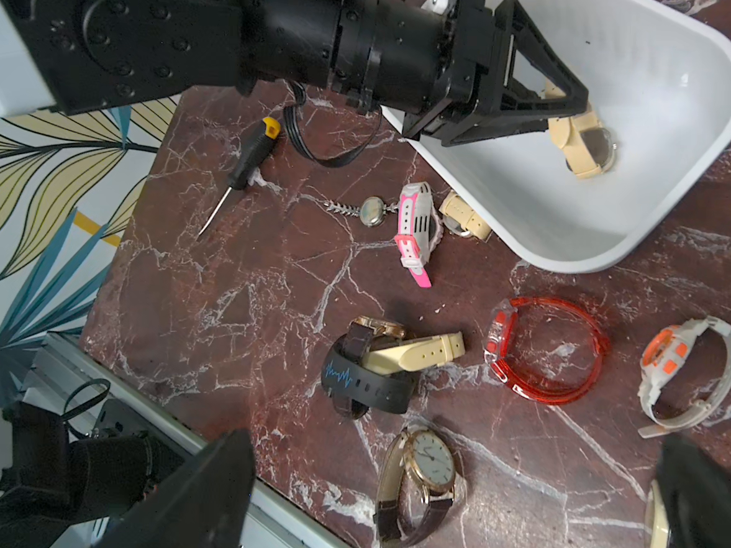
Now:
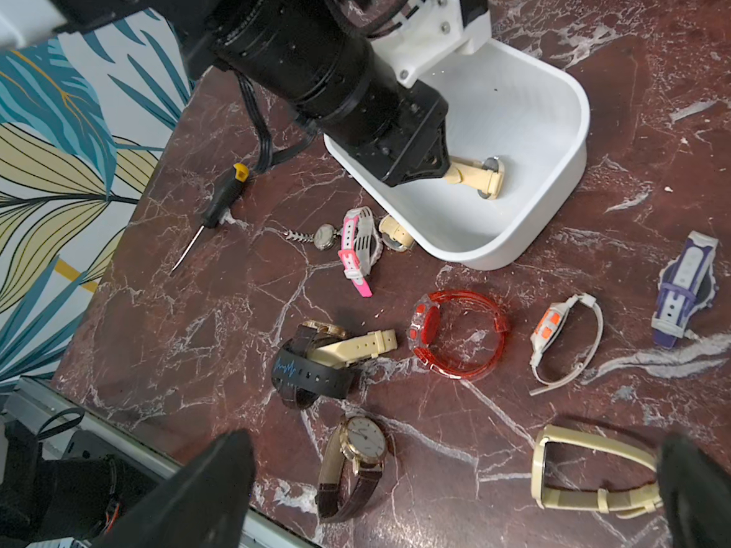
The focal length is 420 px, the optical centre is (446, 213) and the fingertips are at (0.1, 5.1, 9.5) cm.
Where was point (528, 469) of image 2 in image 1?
[634, 521]
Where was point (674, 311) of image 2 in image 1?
out of view
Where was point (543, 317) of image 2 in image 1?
[659, 342]
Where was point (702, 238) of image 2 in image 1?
out of view
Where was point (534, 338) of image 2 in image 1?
[649, 368]
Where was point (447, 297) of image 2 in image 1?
[530, 303]
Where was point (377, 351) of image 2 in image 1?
[445, 359]
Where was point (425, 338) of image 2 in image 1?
[503, 351]
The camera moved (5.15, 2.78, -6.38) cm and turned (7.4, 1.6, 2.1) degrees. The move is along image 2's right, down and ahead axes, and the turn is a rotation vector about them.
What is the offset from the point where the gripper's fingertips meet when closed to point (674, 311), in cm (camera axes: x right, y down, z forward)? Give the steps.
Same point in image 1: out of view, so can't triangulate
Depth ≈ 25.5 cm
Right of the camera ≈ 13.9 cm
Down from the camera ≈ 5.6 cm
Offset = (right, down, depth) - fingertips = (13.9, 5.6, 25.5) - (0.1, 5.1, 9.5) = (13.8, 0.5, 16.0) cm
Would closing now pinch that exact spot? no
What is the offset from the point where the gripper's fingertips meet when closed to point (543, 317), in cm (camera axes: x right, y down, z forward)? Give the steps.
Same point in image 1: (659, 342)
Lens distortion: small
With the camera's turn undone = (659, 342) rotated by (-7.4, -1.6, -2.1) degrees = (660, 394)
Disparity in x = 660 - 543 = 117 px
Pixels from centre = 660 - 446 = 214 px
Depth = (focal length × move right - pixels from centre × move ahead) / disparity = (420 × 5.15 - 214 × (-6.38)) / 117 = (2163 - (-1365.32)) / 117 = 3528.32 / 117 = 30.2 cm
Right of the camera ≈ 7.0 cm
Down from the camera ≈ 7.0 cm
Offset = (right, down, depth) - fingertips = (7.0, 7.0, 30.2) - (0.1, 5.1, 9.5) = (6.9, 1.9, 20.7) cm
Would closing now pinch that exact spot? no
